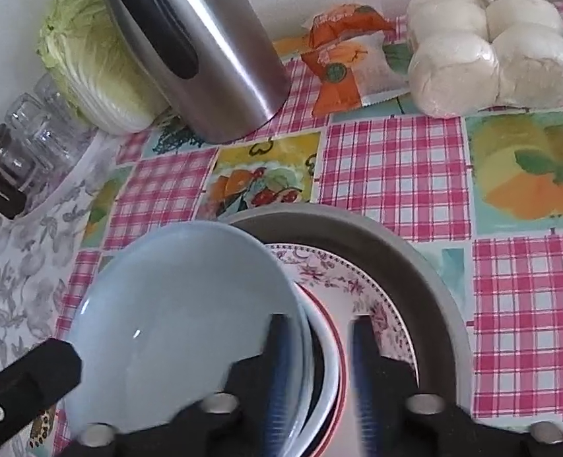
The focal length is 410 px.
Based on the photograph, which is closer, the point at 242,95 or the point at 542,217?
the point at 542,217

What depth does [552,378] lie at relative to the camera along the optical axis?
19.6cm

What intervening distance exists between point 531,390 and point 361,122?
0.26 m

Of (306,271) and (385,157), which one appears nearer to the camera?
(306,271)

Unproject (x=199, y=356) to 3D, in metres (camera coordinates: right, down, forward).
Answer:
(-0.034, 0.052, 0.159)

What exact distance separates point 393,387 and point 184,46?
0.28 meters

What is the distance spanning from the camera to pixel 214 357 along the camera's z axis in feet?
0.51

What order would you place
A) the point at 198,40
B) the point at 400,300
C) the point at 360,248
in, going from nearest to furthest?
the point at 400,300 → the point at 360,248 → the point at 198,40

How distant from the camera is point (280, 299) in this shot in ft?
0.46

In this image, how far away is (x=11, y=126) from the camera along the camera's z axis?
540 millimetres

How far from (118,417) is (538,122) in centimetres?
35.2

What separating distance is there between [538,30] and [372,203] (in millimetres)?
197

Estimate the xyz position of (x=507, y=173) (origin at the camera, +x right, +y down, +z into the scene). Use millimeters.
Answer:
(170, -41, 272)

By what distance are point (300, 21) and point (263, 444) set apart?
1.706 ft

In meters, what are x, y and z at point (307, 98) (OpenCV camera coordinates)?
(0.026, -0.135, 0.408)

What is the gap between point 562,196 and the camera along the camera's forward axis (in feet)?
0.80

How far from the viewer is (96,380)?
0.511ft

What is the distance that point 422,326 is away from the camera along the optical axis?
199 millimetres

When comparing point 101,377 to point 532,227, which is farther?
point 532,227

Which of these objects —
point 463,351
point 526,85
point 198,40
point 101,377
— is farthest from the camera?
point 198,40

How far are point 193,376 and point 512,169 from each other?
26.3 centimetres

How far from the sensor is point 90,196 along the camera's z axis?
0.49 m

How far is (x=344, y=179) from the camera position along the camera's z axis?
1.086ft
